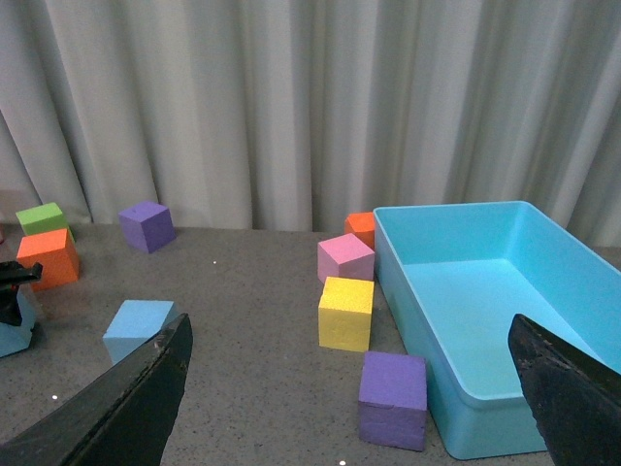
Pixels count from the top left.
Query: Guess how far point <263, 143> is from the lens. Answer in inches. Digits only.
Result: 26.5
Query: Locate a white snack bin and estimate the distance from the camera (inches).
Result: White snack bin not visible.
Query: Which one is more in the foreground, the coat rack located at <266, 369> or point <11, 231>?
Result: No coat rack in view.
Query: is the camera less than 60 inches away from point <489, 132>
Return a boolean.
Result: True
